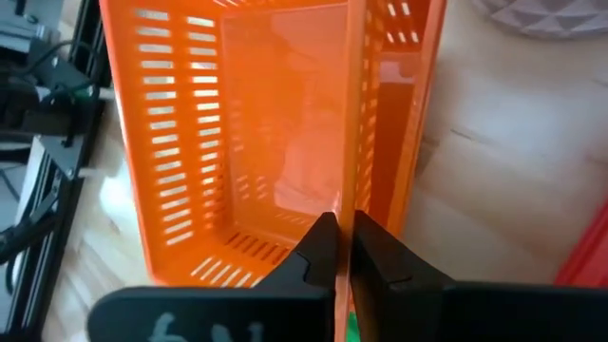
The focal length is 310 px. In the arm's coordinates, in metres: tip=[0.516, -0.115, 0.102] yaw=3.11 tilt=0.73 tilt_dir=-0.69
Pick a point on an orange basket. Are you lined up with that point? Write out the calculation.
Orange basket: pixel (245, 75)
Going straight down, the gripper lands at: (417, 210)
Error right in the image ≈ -0.075 m
Error up in the image ≈ 0.080 m
Image right, in the arm's axes = (cos(yaw), sin(yaw)) = (cos(3.11), sin(3.11)) = (-1.000, 0.032)
Image up, in the arm's axes = (-sin(yaw), cos(yaw)) = (-0.032, -1.000)
Move = error right × image right + error up × image up = -0.075 × (-1.000, 0.032) + 0.080 × (-0.032, -1.000) = (0.072, -0.082) m
Target = tip + move = (0.516, -0.115) + (0.072, -0.082) = (0.588, -0.197) m
Distance to move = √(0.072² + (-0.082)²) = 0.109 m
Lined up (within 0.02 m)? 0.109 ≥ 0.02, so no
